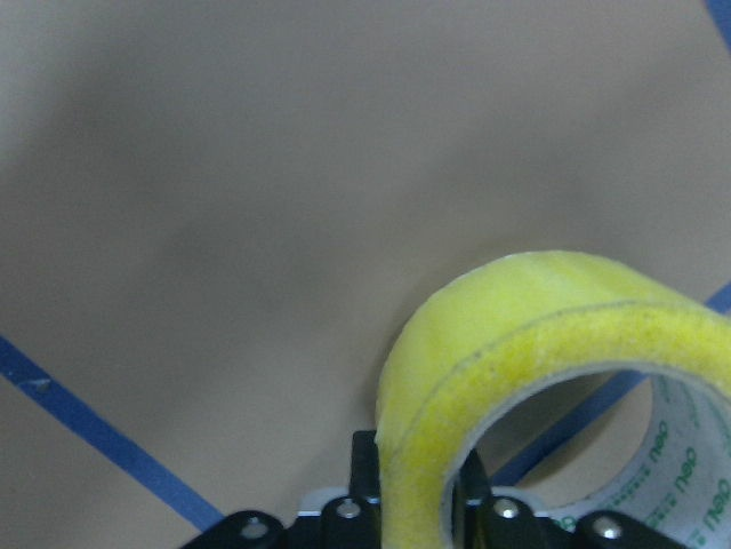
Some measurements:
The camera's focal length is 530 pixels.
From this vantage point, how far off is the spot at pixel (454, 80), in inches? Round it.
6 inches
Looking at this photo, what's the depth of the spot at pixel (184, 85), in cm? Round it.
15 centimeters
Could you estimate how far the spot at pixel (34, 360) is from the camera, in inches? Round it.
7 inches
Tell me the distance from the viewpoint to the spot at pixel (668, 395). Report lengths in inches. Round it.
7 inches
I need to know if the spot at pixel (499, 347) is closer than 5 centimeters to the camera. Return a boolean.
false
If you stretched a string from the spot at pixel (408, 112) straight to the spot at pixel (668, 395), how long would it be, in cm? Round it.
13 centimeters
